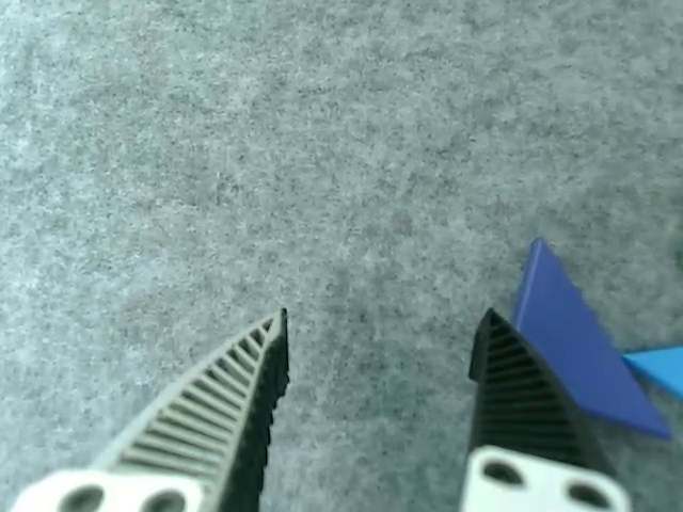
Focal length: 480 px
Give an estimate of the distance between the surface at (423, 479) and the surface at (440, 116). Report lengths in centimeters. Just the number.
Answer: 11.3
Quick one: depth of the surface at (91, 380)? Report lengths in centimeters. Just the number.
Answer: 15.4
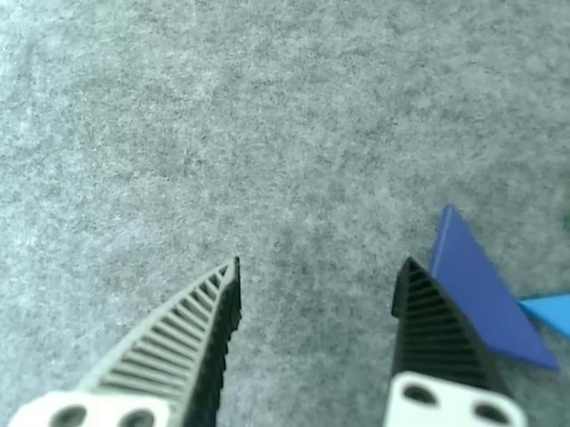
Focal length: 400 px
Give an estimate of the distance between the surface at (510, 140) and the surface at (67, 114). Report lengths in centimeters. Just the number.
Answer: 18.7
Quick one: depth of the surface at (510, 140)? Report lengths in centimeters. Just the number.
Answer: 15.5
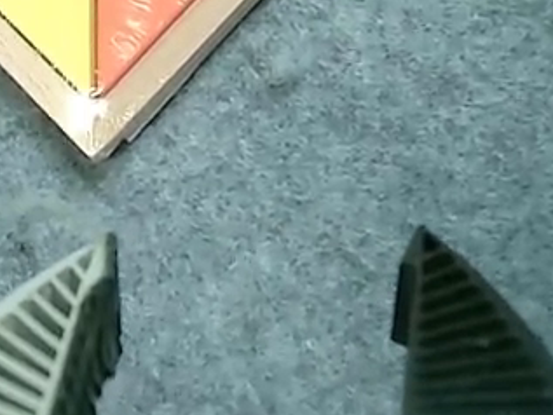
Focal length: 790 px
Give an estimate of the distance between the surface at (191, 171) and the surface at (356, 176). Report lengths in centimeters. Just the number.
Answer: 4.6
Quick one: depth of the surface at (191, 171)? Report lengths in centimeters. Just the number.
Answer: 22.2
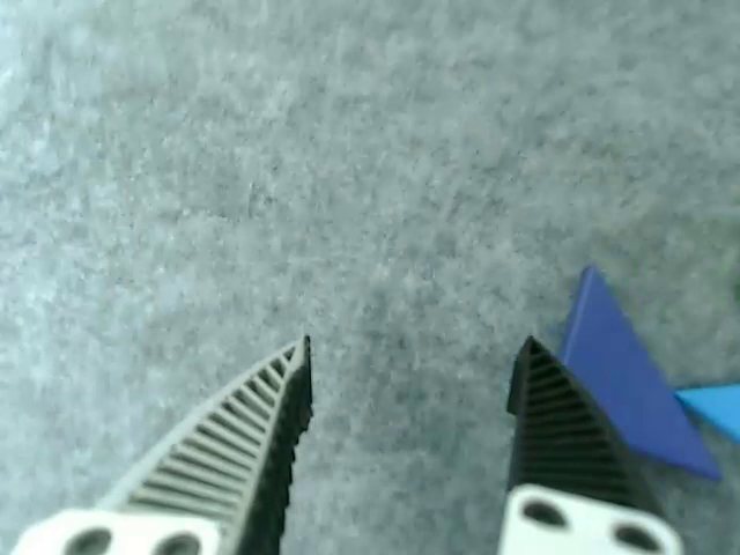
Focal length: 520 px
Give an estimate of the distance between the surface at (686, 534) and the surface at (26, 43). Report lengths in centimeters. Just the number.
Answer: 26.2
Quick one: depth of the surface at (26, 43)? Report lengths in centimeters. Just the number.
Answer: 18.9
